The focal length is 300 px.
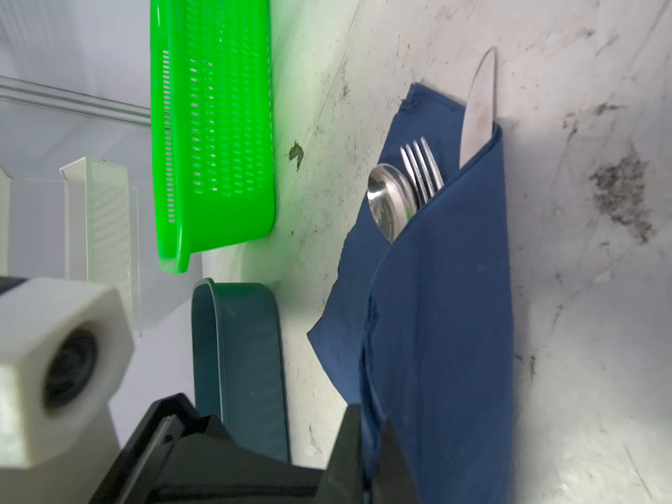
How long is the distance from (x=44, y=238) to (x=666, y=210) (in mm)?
853

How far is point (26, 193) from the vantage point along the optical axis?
62.1 cm

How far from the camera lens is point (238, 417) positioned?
296mm

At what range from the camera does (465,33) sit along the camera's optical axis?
13.9cm

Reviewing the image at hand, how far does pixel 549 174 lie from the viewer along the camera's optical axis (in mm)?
109

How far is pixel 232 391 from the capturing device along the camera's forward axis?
0.970 ft

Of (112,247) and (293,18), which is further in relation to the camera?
(112,247)

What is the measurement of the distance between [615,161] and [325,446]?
0.275m

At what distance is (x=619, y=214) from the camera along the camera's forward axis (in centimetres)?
9.2

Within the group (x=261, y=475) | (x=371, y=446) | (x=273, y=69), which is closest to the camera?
(x=371, y=446)

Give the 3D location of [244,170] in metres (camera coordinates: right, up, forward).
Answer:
(-0.090, 0.077, 0.309)

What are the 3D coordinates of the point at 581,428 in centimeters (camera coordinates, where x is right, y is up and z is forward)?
(9.1, -6.1, 10.2)

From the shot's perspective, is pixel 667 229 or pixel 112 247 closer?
pixel 667 229

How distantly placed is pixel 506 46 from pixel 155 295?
0.782m

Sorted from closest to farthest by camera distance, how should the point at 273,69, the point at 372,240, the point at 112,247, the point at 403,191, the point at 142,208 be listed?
the point at 403,191, the point at 372,240, the point at 273,69, the point at 112,247, the point at 142,208

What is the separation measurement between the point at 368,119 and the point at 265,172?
157 mm

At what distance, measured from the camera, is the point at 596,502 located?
0.099 m

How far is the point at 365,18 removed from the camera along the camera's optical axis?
20.2 centimetres

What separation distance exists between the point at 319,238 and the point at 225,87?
0.168 metres

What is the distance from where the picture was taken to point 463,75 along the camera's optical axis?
140 mm

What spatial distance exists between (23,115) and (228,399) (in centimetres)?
72.8

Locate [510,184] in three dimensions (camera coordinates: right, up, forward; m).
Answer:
(0.076, 0.028, 0.122)

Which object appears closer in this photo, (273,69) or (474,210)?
(474,210)
